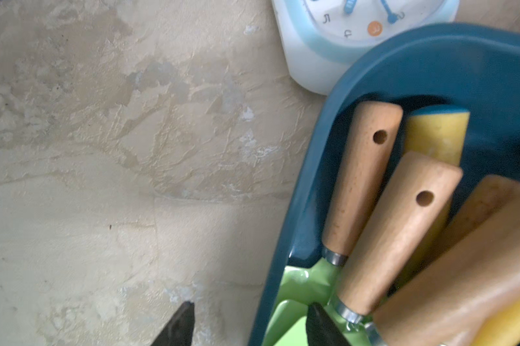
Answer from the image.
teleop check: sideways distance from claw to the well-filled navy plastic tub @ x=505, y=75? [meters] Answer in JSON. Positive means right.
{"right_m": 0.104}
What's the image-vertical offset of the well-filled navy plastic tub from the gripper's line in the wrist camera? [meters] Answer in JSON. Use signs: + is up.
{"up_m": 0.087}
Report the distance the well-filled navy plastic tub lies ahead of the fingertips along the gripper's heading. [meters] Answer in JSON.
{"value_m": 0.038}
